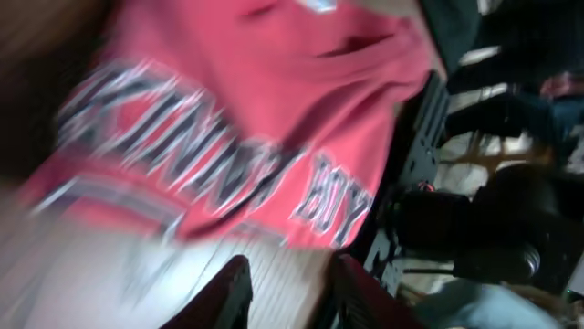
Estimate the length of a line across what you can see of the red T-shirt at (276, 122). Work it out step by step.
Real size ≈ 21.3 cm
Opposite edges: (61, 111), (392, 128)
Size in pixels = √((392 - 61)² + (128 - 111)²) = 331 px
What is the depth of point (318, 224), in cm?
20.2
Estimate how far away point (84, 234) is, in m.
0.156
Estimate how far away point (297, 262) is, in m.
0.256
